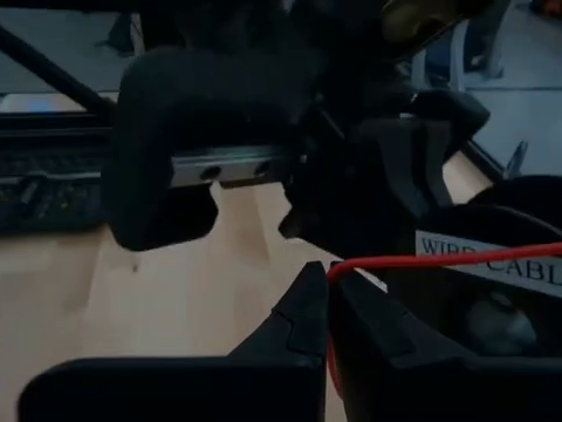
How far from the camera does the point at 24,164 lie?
476mm

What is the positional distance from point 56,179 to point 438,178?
0.435m

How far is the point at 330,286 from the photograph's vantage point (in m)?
0.089

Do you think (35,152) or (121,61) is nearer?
(35,152)

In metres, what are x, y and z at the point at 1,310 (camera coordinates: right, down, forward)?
(-0.243, 0.086, 0.335)

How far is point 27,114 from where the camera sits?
0.564 m

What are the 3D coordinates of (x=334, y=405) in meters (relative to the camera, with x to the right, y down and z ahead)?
(0.041, 0.149, 0.288)

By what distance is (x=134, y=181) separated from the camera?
0.105 metres

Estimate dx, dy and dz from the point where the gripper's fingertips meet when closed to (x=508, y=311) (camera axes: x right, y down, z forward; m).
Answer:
(0.056, 0.011, 0.005)

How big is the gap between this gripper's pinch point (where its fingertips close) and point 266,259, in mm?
294

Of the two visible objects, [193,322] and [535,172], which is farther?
[535,172]

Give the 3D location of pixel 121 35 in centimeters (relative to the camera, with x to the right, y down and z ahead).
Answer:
(-134.5, -147.5, 323.2)

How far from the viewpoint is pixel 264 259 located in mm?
399

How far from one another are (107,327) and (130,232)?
25.5cm

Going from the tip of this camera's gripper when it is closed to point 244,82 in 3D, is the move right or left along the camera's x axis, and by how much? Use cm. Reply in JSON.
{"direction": "left", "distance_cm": 2.4}

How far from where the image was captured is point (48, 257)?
38.5 centimetres

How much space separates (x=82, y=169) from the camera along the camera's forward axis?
0.473 metres

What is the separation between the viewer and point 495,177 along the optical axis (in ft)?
1.763

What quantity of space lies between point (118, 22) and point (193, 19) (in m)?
3.633

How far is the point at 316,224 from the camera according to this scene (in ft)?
0.500

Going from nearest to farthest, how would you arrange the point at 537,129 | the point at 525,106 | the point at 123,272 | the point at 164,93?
the point at 164,93
the point at 123,272
the point at 537,129
the point at 525,106

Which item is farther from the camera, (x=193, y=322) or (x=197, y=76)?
(x=193, y=322)

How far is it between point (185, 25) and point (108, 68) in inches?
121.86

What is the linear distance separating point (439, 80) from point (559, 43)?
12.173 feet

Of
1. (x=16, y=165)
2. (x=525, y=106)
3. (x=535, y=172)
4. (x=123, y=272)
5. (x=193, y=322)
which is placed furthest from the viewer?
(x=525, y=106)

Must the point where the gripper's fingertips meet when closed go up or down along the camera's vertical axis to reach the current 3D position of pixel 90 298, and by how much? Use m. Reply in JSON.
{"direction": "down", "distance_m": 0.060}

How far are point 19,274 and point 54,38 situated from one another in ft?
12.066
